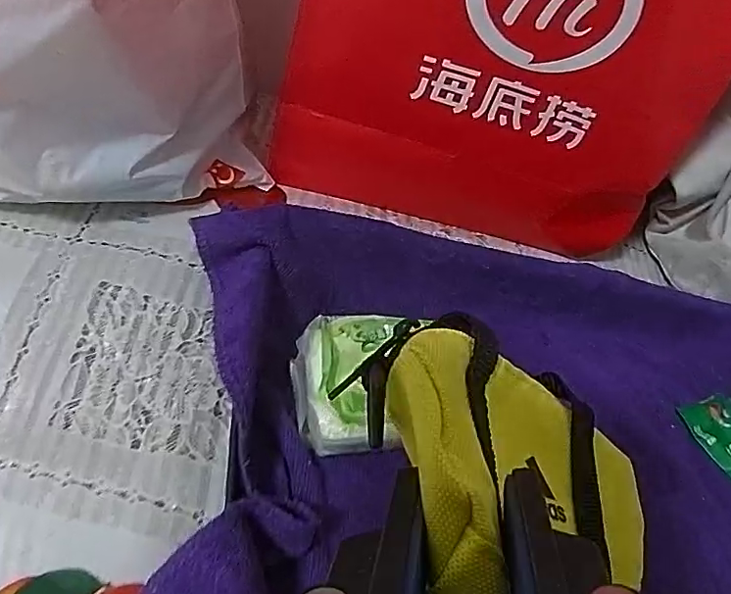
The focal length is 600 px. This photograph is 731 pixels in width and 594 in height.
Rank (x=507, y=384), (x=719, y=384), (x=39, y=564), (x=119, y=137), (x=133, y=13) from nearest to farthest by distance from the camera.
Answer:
(x=507, y=384)
(x=39, y=564)
(x=133, y=13)
(x=119, y=137)
(x=719, y=384)

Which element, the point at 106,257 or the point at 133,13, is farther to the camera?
the point at 106,257

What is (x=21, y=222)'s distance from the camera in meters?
0.28

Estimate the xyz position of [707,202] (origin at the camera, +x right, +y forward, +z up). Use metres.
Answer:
(0.230, 0.359, 0.068)

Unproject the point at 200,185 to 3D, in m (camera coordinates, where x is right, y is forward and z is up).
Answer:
(-0.089, 0.309, 0.059)

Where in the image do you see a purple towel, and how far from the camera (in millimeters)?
[571, 328], 315 millimeters

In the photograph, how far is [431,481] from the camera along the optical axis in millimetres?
108

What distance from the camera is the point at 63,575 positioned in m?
0.18

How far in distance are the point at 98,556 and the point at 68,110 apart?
177 mm

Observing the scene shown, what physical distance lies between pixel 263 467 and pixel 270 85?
0.739 ft

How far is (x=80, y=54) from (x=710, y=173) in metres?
0.36

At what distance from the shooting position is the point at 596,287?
1.015 ft

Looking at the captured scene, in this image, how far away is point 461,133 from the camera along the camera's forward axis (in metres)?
0.31

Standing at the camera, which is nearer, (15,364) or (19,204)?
(15,364)

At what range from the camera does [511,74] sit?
28.1 cm

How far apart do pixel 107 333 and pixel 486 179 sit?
215 mm

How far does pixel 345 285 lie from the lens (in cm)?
28.3

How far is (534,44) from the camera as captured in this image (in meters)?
0.27
